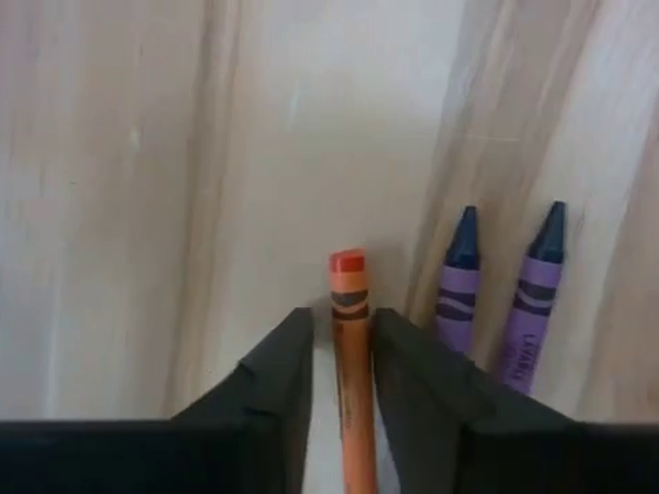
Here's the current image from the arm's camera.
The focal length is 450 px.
lens-to-orange crayon at (350, 360) distance: 9.7 cm
farther from camera (pixel (455, 410) vs pixel (613, 371)): pixel (613, 371)
depth at pixel (341, 146): 9.8 cm
pixel (184, 80) depth: 9.7 cm
estimated depth of pixel (43, 286): 10.8 cm
pixel (644, 312) depth from viewpoint: 10.1 cm
